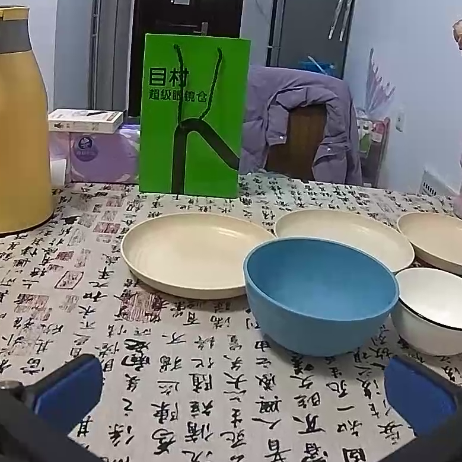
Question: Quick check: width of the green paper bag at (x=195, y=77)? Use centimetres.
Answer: 17.0 centimetres.

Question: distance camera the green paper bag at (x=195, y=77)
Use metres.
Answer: 0.680 metres.

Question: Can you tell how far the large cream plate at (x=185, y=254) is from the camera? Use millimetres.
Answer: 573 millimetres.

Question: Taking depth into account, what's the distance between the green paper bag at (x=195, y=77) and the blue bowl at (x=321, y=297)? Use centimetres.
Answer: 42.2 centimetres.

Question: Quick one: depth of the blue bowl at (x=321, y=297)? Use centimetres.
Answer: 47.5 centimetres.

